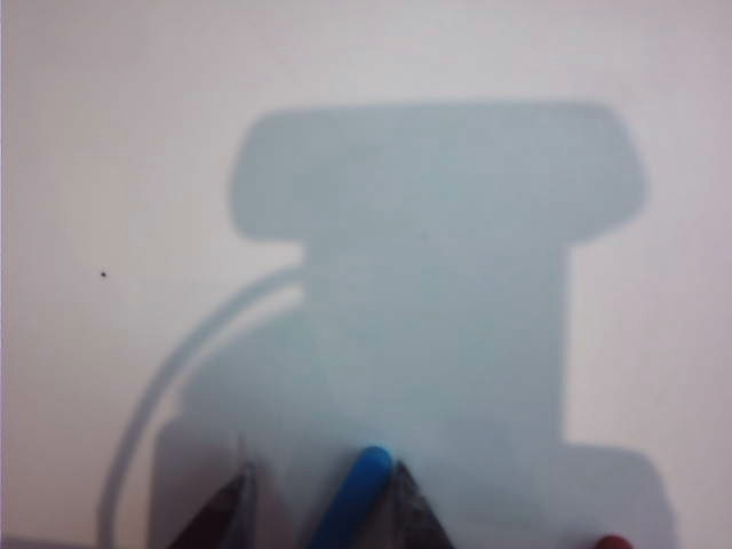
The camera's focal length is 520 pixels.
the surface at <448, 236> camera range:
10 cm
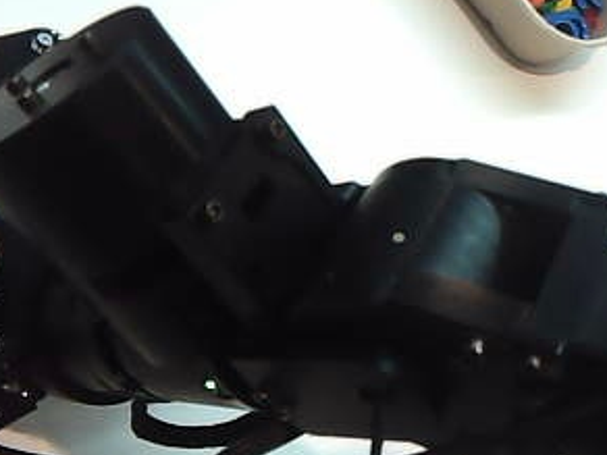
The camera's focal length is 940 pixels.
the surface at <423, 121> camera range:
56 cm
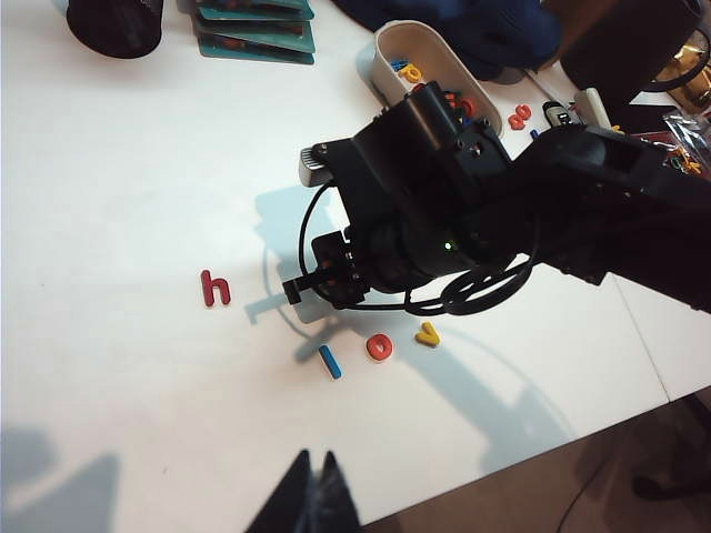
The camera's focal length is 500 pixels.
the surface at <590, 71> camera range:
80 cm
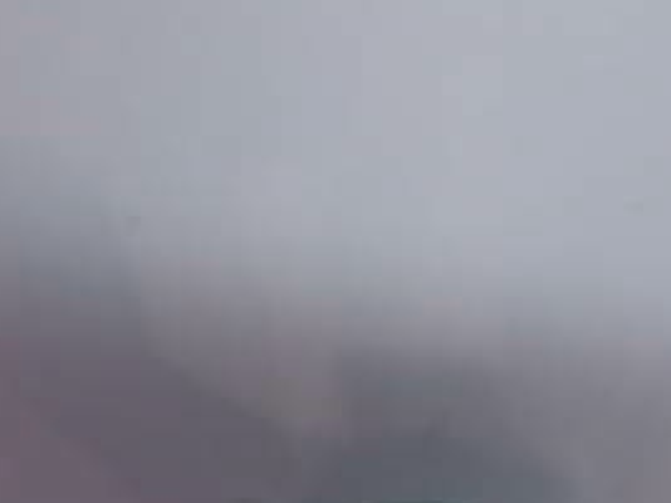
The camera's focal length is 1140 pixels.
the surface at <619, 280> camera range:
9 cm
